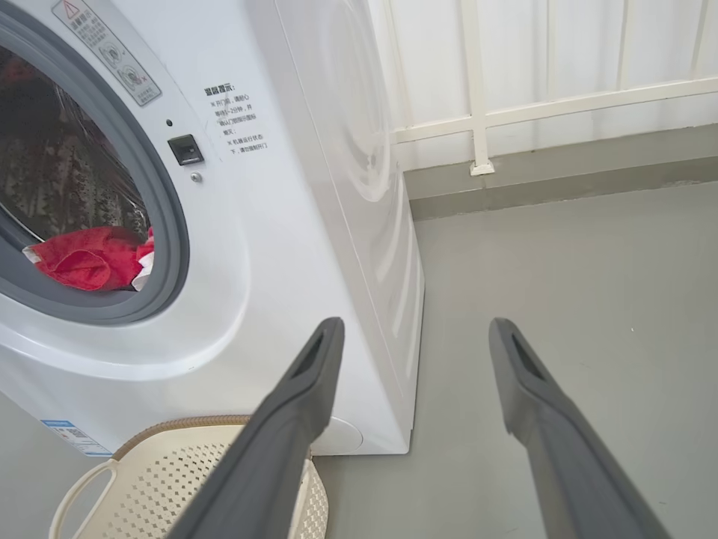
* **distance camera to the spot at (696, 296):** 24.1 in.
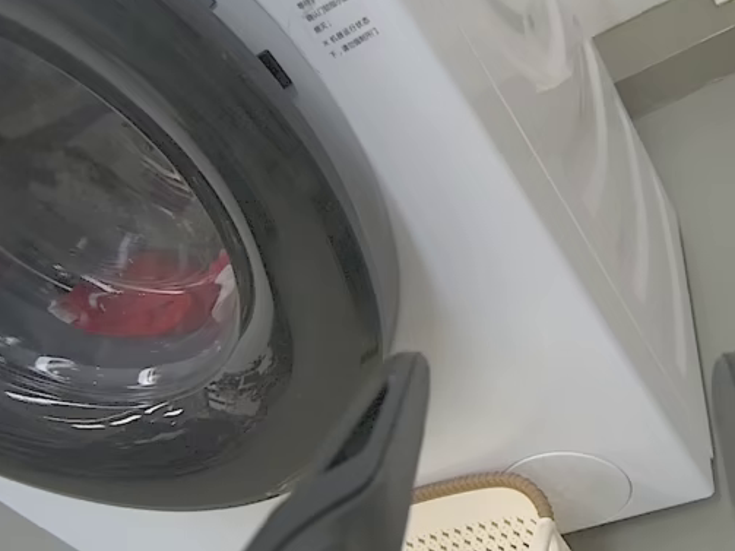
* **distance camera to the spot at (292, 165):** 15.1 in.
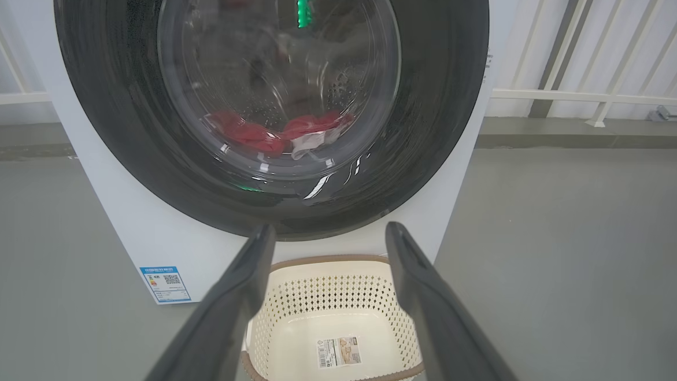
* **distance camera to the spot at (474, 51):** 13.6 in.
